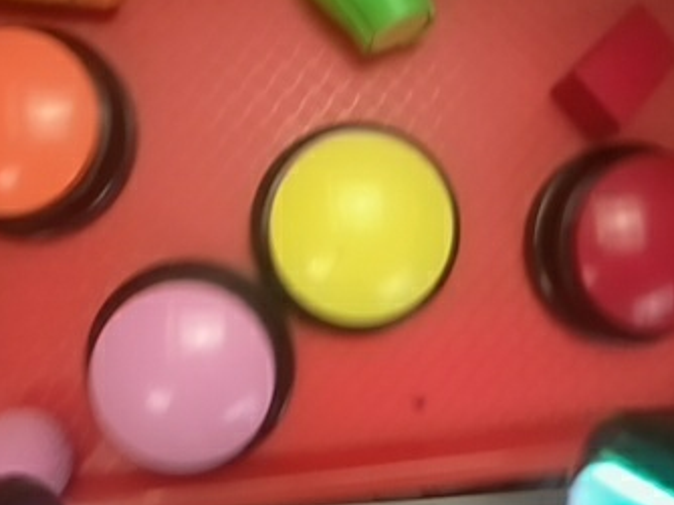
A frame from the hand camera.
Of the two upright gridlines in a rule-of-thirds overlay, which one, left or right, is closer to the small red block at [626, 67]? right
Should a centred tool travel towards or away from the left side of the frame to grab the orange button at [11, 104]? towards
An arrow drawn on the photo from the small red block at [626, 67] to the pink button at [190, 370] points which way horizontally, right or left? left
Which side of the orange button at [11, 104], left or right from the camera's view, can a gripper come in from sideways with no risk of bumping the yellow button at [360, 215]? left
